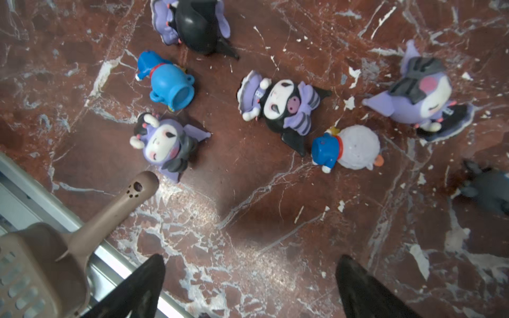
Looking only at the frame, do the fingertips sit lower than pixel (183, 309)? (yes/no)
no
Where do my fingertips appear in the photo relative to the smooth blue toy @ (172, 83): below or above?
below
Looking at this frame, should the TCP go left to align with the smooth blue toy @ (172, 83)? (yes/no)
yes
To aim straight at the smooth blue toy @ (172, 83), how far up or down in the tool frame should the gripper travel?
75 mm up
